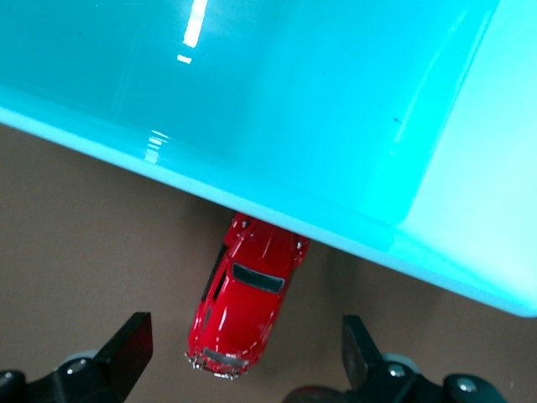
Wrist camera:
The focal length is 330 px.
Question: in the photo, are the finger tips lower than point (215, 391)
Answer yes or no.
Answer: no

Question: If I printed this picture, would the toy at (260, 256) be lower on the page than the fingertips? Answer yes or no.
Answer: no

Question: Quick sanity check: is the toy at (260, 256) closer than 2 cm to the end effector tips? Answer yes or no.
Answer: no

